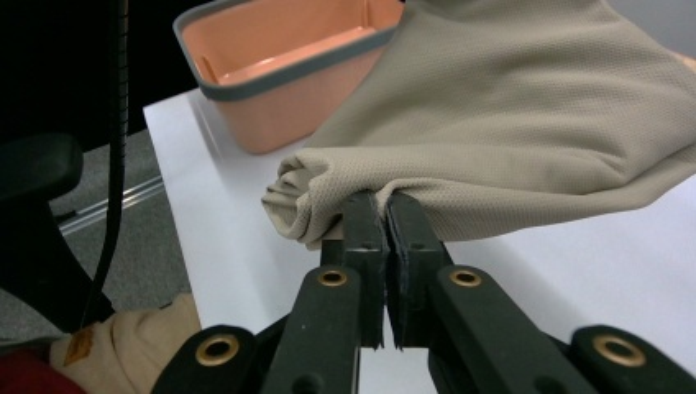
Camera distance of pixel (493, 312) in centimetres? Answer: 6.0 centimetres
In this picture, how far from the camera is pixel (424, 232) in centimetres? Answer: 8.4 centimetres
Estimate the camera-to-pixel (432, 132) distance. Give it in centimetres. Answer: 17.3 centimetres
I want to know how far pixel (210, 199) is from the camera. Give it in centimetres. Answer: 34.0 centimetres
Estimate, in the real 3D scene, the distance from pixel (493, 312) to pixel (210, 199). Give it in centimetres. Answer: 32.0 centimetres
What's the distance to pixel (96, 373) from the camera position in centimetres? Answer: 33.9 centimetres
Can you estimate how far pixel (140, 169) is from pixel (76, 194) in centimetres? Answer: 23.8 centimetres
